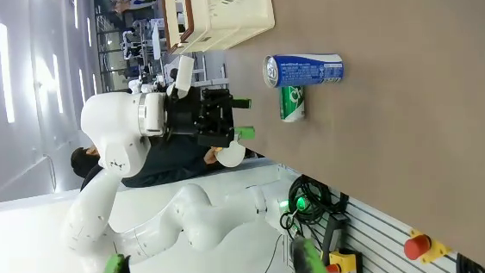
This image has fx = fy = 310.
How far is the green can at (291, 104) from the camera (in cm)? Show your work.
Actual span ≈ 5.1 cm
Edge pixels: (280, 104), (304, 104)
Span in pixels = 304 - 280 = 24 px
Distance = focal length · actual span / span in pixels = 310 · 5.1 / 24 = 65.9 cm
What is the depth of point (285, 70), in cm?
45.3
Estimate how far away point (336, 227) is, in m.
0.761
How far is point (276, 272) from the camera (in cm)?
125.7
